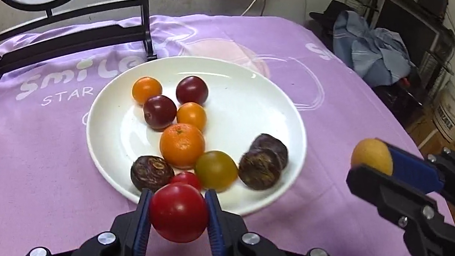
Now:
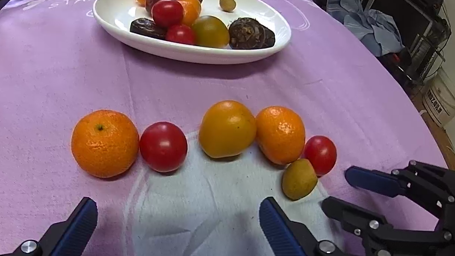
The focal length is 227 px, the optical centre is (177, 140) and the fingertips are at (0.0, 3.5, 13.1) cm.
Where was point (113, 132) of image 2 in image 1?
out of view
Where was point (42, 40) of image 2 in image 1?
[41, 158]
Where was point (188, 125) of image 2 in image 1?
out of view
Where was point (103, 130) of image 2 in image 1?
out of view
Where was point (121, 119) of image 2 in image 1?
out of view
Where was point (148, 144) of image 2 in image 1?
out of view
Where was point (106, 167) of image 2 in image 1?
out of view
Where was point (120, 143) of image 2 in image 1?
out of view
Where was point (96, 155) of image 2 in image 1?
out of view
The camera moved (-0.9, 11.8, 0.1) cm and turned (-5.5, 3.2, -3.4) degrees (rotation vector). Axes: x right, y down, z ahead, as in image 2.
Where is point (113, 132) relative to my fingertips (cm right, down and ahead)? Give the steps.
Match in image 1: out of view, so can't triangulate
Estimated depth ~ 12.9 cm
Right of the camera ~ -3.8 cm
Down from the camera ~ -0.4 cm
From the fingertips = (right, down, depth) - fingertips = (-3.8, -0.4, 12.9) - (0.0, 3.5, 13.1) = (-3.8, -3.9, -0.2) cm
Is that point where the fingertips would close? no
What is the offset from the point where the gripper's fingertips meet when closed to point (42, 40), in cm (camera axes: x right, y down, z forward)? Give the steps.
Match in image 1: (41, 158)
Lens distortion: too large to triangulate
Estimated depth ~ 22.8 cm
Right of the camera ~ -16.9 cm
Down from the camera ~ -12.5 cm
From the fingertips = (right, down, depth) - fingertips = (-16.9, -12.5, 22.8) - (0.0, 3.5, 13.1) = (-16.9, -16.0, 9.7) cm
Is that point where the fingertips would close? no
